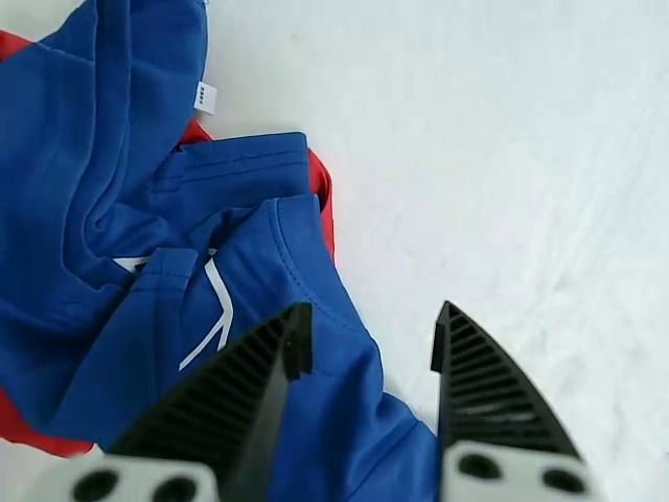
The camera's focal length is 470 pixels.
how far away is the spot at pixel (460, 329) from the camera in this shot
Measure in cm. 11.4cm
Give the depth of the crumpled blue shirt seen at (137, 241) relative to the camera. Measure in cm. 19.3cm
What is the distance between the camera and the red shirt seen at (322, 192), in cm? 22.2cm
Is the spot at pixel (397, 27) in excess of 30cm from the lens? no
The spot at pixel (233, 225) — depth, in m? 0.218m
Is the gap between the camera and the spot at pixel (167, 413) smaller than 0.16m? yes
